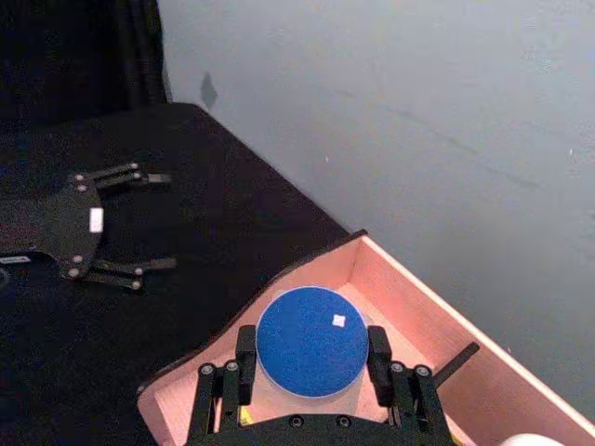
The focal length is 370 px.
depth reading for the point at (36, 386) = 12.2in
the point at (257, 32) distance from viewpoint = 19.8in
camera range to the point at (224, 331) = 9.6in
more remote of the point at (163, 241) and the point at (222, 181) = the point at (222, 181)
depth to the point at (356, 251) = 11.4in
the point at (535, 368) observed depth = 13.4in
